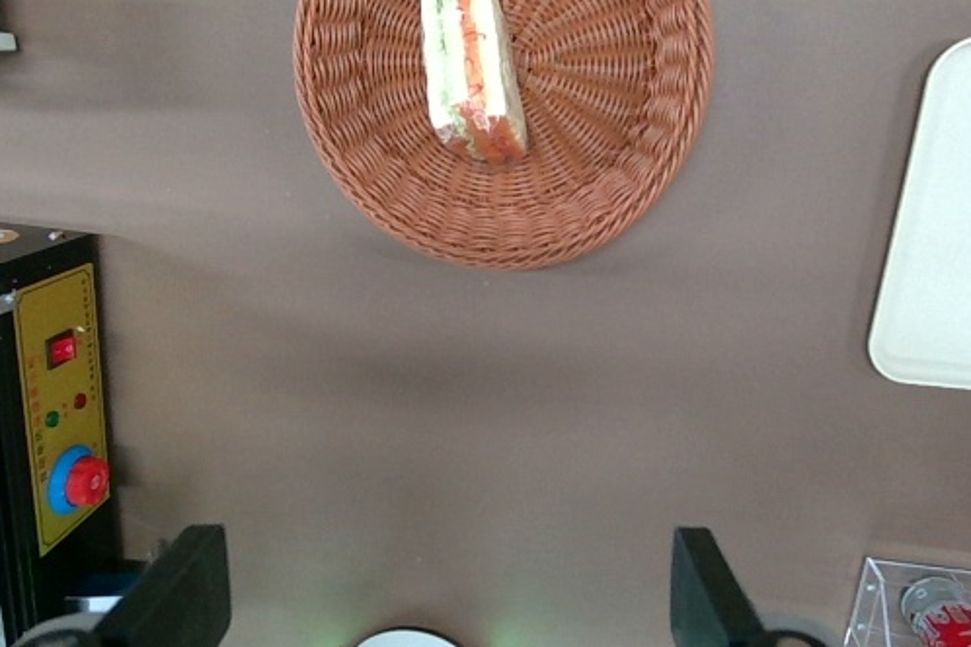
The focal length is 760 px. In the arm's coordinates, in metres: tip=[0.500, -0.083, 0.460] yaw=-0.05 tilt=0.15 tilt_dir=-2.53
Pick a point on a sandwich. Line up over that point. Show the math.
Sandwich: pixel (468, 53)
Spot straight below the gripper: (557, 222)
Offset right in the picture ≈ -0.053 m
Offset up in the picture ≈ 0.120 m
Picture right, in the arm's axes = (cos(yaw), sin(yaw)) = (cos(-0.05), sin(-0.05)) = (0.999, -0.050)
Picture up, in the arm's axes = (-sin(yaw), cos(yaw)) = (0.050, 0.999)
Move = offset right · picture right + offset up · picture up = -0.053 · (0.999, -0.050) + 0.120 · (0.050, 0.999) = (-0.047, 0.123) m
Goal = tip + move = (0.500, -0.083) + (-0.047, 0.123) = (0.453, 0.040) m
Length of the move = √((-0.047)² + 0.123²) = 0.132 m
Lined up to begin with (within 0.02 m)? 0.132 ≥ 0.02, so no
